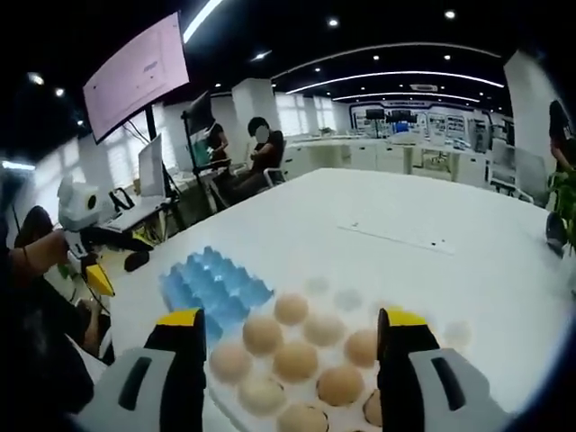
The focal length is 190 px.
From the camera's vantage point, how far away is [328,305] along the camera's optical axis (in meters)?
0.230

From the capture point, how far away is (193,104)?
55.50 inches

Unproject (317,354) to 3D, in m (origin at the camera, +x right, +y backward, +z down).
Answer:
(0.027, -0.163, 0.137)

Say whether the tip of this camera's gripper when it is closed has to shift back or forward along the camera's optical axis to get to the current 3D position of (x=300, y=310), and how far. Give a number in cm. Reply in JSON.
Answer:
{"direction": "forward", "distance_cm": 8.8}

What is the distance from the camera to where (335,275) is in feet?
1.040

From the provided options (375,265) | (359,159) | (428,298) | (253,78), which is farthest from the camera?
(253,78)

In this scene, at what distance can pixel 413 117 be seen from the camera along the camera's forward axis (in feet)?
13.636

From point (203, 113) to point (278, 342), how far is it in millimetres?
1807

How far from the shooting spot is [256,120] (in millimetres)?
1895

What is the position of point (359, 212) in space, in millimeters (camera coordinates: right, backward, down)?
(194, -517, -28)

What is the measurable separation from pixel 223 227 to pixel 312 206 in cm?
29.5

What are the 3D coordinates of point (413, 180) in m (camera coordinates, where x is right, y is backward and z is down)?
(0.549, -0.714, -0.191)

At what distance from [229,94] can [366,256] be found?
5683 millimetres

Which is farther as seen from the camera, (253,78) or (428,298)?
(253,78)

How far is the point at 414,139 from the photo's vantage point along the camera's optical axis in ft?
6.916

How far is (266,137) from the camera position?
1944mm

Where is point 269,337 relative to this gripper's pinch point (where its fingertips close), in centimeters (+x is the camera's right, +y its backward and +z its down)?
(-3.6, -5.8, 7.3)

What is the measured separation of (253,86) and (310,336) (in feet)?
15.975

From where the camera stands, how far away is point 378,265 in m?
0.316

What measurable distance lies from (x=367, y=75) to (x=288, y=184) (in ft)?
16.475

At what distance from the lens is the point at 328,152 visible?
3.544 meters

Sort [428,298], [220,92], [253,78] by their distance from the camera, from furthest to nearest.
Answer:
[220,92], [253,78], [428,298]

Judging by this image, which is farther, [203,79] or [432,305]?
[203,79]

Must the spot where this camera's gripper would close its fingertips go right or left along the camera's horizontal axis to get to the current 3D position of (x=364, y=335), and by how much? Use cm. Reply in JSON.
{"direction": "right", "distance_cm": 6.6}

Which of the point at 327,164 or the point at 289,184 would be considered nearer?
the point at 289,184

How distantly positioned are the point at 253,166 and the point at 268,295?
1.970m

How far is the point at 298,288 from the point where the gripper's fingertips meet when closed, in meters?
0.152
